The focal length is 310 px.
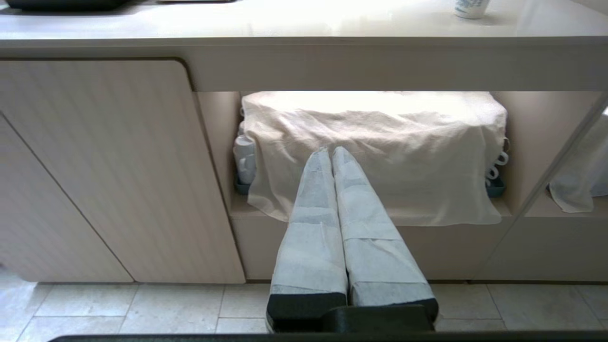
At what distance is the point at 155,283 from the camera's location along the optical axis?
117.4 cm

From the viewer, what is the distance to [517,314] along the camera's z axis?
1.09 meters

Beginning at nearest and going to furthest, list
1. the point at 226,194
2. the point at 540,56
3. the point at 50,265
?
the point at 540,56, the point at 226,194, the point at 50,265

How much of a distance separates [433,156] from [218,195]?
0.59m

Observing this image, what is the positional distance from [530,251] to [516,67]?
716mm

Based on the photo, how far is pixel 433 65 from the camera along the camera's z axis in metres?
0.57

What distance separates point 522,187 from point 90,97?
3.511 ft

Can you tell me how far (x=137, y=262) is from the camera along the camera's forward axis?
105.2 cm

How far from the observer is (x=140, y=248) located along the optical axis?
3.229ft

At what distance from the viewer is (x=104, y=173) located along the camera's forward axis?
0.76 metres

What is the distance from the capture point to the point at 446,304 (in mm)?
1111

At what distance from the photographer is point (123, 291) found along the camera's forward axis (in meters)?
1.16

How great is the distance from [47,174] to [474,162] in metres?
1.11

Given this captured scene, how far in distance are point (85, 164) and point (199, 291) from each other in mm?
639

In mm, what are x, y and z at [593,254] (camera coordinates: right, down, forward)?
(954, 266, 1016)

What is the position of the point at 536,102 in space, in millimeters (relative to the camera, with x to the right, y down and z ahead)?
(594, -184, 787)

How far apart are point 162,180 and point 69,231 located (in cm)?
43.0

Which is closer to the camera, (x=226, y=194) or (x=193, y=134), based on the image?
(x=193, y=134)

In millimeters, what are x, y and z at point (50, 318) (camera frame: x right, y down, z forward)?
(-919, 520, 1095)

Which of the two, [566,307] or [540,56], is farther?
[566,307]

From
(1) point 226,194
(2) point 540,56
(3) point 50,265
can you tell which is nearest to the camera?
(2) point 540,56

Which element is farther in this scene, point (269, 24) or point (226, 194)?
point (226, 194)

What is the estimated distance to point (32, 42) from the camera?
541 mm
